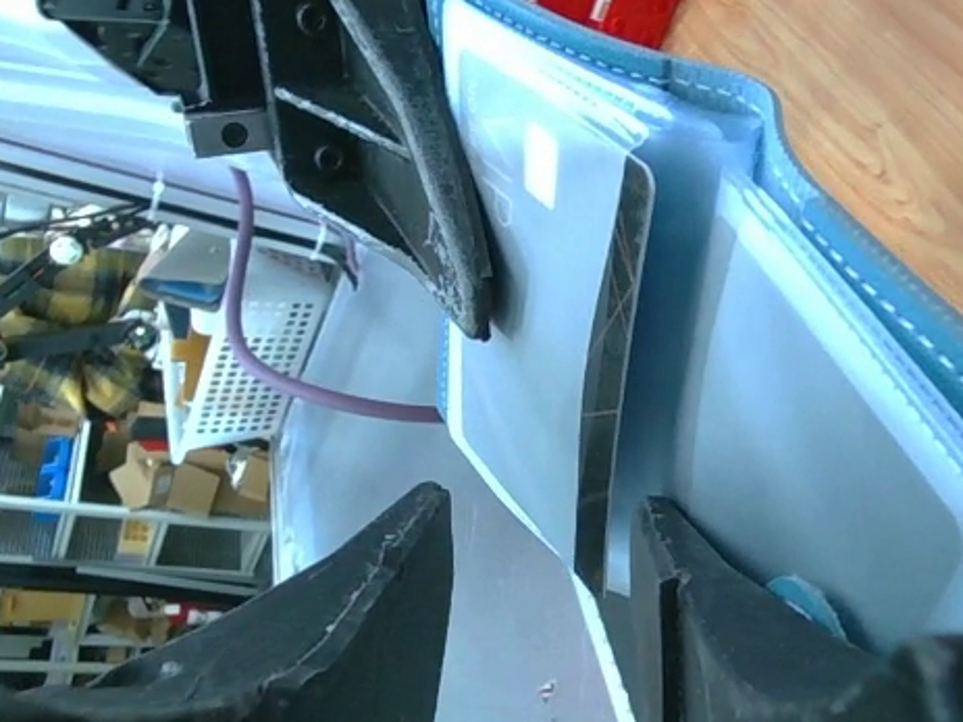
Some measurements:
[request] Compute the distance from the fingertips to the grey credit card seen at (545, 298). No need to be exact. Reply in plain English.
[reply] Distance from the fingertips to the grey credit card seen at (545, 298): 3 cm.
